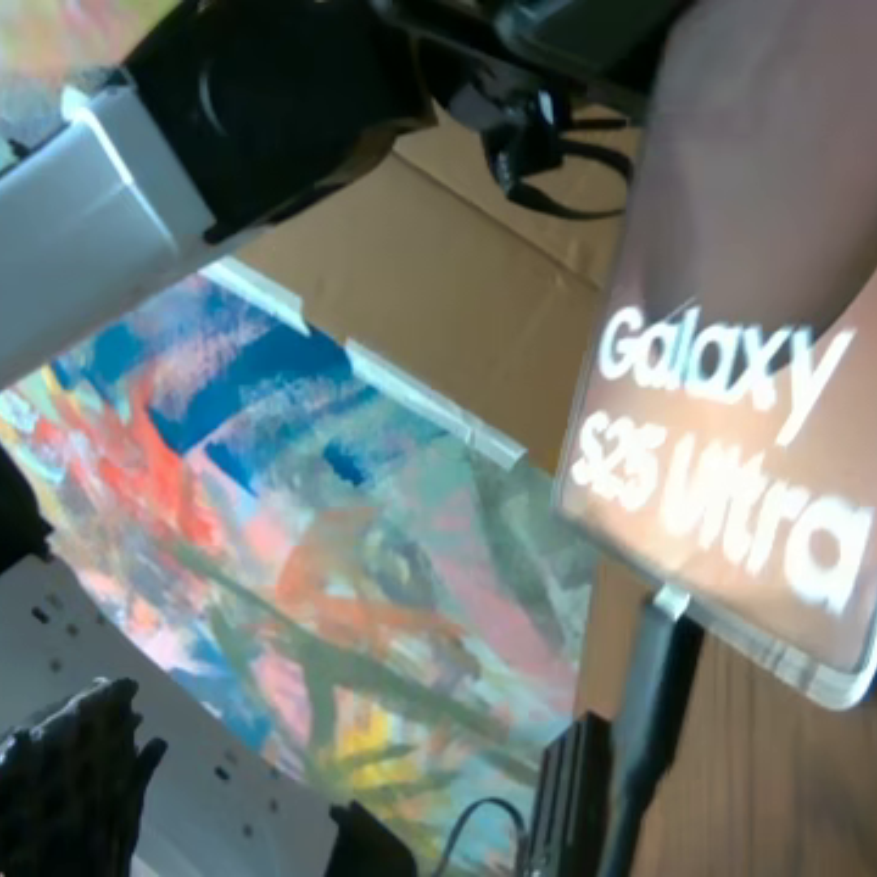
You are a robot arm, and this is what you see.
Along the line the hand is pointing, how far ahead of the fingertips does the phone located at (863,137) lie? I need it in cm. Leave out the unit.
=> 2.6
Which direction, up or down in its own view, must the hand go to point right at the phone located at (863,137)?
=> up
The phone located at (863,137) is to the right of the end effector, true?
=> yes
